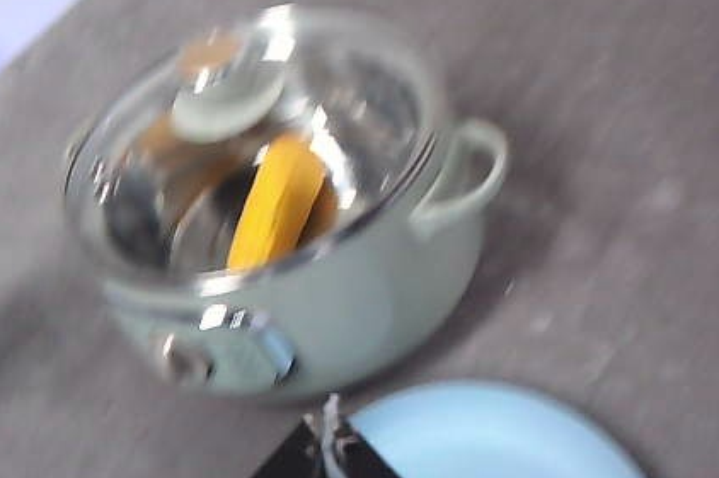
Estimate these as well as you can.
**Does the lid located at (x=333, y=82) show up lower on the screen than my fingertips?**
No.

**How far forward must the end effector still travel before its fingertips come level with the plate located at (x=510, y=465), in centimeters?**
Along the gripper's pointing direction, the plate lies ahead of the fingertips by 24.0cm.

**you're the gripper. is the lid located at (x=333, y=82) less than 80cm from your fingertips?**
yes

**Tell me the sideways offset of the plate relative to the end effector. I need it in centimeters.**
The left/right displacement of the plate relative to the tool tip is 10.1cm to the right.

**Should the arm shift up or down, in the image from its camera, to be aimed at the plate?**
In the camera picture, the jaws need to travel toward the plate by going down.

